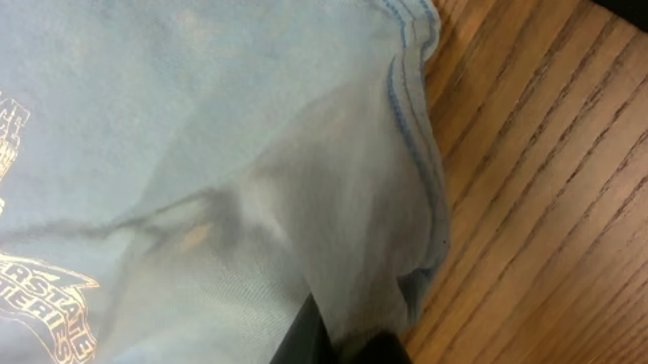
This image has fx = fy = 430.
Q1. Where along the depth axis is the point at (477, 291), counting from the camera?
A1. 18 cm.

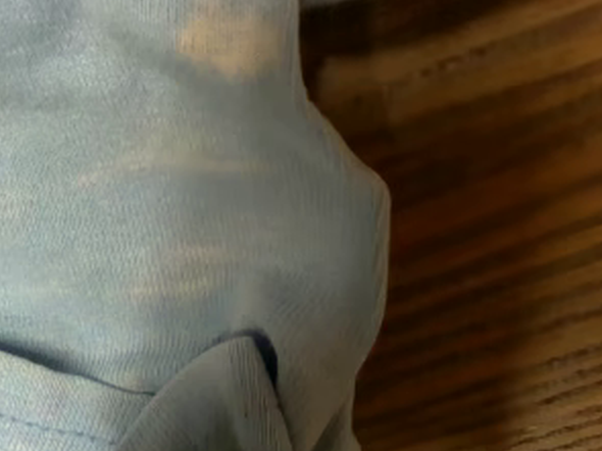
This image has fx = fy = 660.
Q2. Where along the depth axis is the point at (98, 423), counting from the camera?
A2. 10 cm.

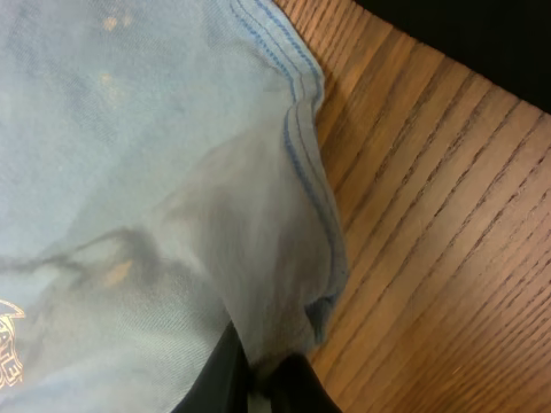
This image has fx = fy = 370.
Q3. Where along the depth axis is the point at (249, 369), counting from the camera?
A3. 7 cm.

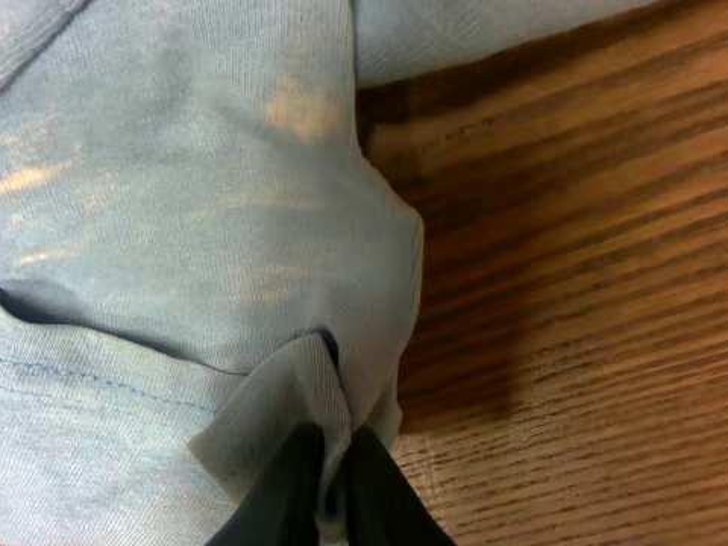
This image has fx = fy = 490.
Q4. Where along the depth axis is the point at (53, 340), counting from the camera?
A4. 10 cm.

